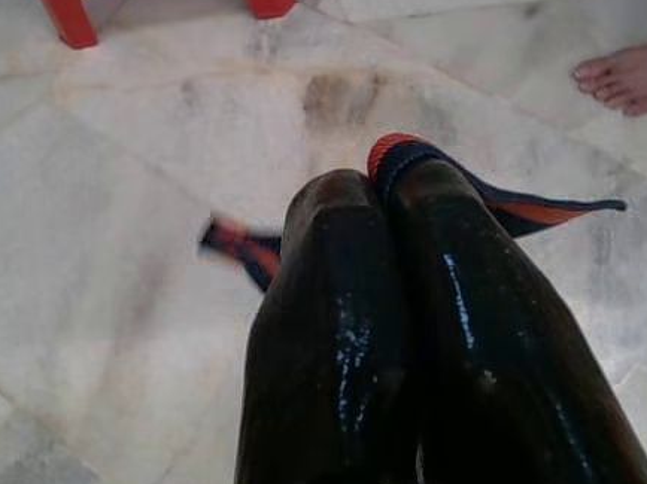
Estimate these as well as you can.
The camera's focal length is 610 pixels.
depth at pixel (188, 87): 81.3 cm
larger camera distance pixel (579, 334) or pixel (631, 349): pixel (631, 349)
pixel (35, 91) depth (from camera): 82.9 cm
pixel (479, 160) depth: 75.8 cm
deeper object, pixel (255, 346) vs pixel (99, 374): pixel (99, 374)
